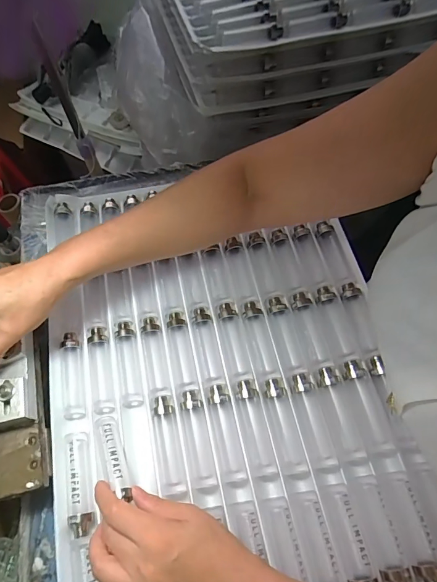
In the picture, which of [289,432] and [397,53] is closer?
[289,432]

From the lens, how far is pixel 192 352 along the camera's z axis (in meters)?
0.367

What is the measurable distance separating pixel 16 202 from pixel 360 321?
453 mm

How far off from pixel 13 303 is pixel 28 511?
0.200m

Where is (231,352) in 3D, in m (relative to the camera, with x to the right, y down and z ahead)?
(0.010, 0.064, 0.365)

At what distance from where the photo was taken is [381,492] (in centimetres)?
31.2

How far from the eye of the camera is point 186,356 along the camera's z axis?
0.364 m

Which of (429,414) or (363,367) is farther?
(363,367)

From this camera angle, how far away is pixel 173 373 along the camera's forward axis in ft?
1.156

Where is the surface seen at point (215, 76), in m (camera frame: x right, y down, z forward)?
(-0.009, -0.277, 0.498)

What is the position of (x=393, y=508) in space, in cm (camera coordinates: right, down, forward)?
(14.2, 18.2, 30.7)

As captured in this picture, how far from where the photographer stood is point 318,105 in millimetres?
575

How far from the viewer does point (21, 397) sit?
0.289 meters

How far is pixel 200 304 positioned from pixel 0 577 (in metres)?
0.313

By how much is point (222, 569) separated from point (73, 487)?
0.139 meters

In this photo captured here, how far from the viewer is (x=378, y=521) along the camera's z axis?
0.301 metres

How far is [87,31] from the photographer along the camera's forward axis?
116.1cm

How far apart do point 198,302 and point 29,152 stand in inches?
37.38

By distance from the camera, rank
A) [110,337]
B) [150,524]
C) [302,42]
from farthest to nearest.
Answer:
1. [302,42]
2. [110,337]
3. [150,524]

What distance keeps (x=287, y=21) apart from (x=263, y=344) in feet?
1.314

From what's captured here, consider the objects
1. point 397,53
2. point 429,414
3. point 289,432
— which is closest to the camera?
point 429,414

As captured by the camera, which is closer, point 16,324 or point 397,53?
point 16,324

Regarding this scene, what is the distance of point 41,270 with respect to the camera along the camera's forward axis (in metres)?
0.287
